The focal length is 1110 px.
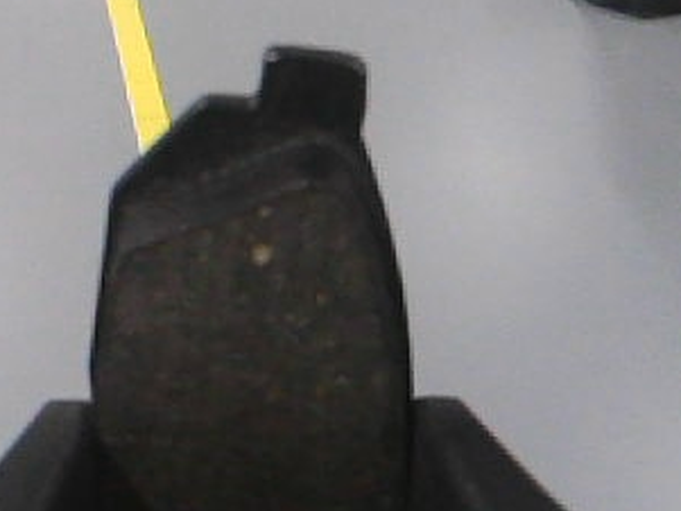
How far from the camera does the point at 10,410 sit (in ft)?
4.349

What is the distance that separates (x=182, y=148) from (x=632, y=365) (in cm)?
139.1

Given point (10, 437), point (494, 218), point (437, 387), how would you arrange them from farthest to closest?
point (494, 218)
point (437, 387)
point (10, 437)

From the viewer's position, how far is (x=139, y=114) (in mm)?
1750

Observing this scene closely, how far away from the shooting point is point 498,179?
1.705 m

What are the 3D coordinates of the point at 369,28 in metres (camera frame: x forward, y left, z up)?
(1.986, -0.052, 0.407)

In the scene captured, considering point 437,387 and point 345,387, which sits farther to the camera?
point 437,387

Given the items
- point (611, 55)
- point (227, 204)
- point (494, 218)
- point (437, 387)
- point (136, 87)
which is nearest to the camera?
point (227, 204)

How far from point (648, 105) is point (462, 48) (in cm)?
32.2

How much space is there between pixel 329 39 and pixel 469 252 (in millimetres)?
538

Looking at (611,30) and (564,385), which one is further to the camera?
(611,30)

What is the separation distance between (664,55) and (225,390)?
1.959 m

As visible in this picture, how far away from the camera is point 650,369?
145.5 cm

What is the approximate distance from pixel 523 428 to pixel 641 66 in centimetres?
83.0

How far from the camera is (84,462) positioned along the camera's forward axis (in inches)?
4.86

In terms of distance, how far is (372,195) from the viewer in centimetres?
12.8

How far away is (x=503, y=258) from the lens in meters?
1.581

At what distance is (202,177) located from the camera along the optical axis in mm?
128

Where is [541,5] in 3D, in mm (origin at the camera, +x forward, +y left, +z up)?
(2067, -367, 460)

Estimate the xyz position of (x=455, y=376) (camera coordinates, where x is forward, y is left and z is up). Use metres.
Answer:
(1.420, -0.142, -0.151)

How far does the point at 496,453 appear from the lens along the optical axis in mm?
125

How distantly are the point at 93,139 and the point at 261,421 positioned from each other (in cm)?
162.6

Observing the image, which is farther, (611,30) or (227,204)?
(611,30)
